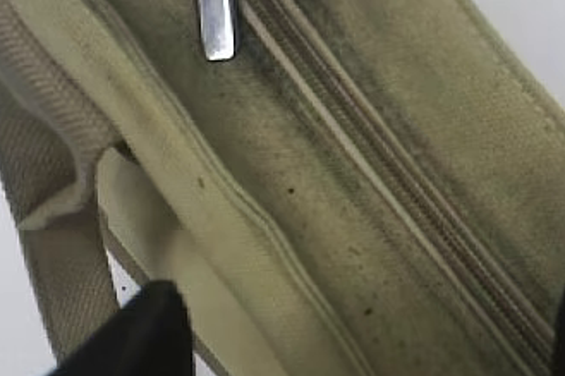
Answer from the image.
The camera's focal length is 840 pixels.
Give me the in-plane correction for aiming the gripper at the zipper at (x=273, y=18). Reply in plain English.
For the TCP to aim directly at the zipper at (x=273, y=18), the required in-plane correction is 2.0 centimetres left and 3.1 centimetres up.
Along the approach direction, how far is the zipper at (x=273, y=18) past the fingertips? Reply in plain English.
Depth-wise, along the approach, the zipper at (x=273, y=18) lies in front of the fingers by 6.9 centimetres.
